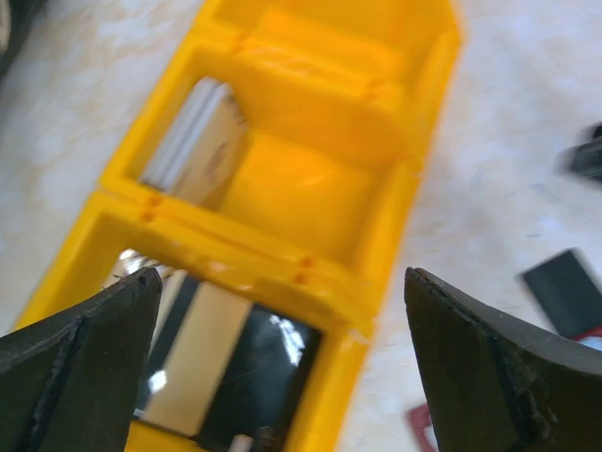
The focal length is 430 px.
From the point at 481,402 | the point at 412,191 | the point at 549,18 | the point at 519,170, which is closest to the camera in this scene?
the point at 481,402

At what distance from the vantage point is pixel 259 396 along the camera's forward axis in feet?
0.85

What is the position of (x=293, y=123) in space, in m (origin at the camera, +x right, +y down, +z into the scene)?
(-0.006, -0.073, 0.303)

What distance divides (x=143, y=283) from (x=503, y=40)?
1.286 feet

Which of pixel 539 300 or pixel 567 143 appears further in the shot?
pixel 567 143

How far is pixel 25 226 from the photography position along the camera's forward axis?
0.963 feet

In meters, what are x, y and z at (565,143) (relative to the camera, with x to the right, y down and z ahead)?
(0.218, -0.068, 0.359)

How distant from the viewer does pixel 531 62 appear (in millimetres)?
383

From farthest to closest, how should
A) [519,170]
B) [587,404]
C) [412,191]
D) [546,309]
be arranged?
[519,170], [546,309], [412,191], [587,404]

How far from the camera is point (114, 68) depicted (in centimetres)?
34.2

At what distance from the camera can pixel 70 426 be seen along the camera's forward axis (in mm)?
86

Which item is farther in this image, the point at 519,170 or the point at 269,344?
the point at 519,170

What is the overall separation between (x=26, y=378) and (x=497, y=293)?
0.31m

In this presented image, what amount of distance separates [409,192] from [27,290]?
26.7 cm

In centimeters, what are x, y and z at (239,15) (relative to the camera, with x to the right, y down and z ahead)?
(-4.6, -15.8, 31.6)

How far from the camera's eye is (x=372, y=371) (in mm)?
286

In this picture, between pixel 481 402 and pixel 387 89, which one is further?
pixel 387 89

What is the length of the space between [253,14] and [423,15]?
0.13 meters

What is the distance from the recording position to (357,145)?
0.30 m

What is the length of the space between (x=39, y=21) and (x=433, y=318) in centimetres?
39.9

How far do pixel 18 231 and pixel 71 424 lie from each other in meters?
0.26

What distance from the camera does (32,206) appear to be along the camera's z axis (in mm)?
299

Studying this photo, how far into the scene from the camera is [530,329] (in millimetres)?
95
